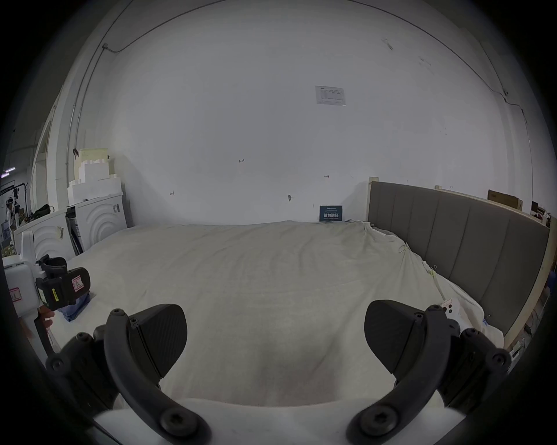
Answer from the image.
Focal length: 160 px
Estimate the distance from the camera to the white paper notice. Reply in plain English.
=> It's about 0.952 m away.
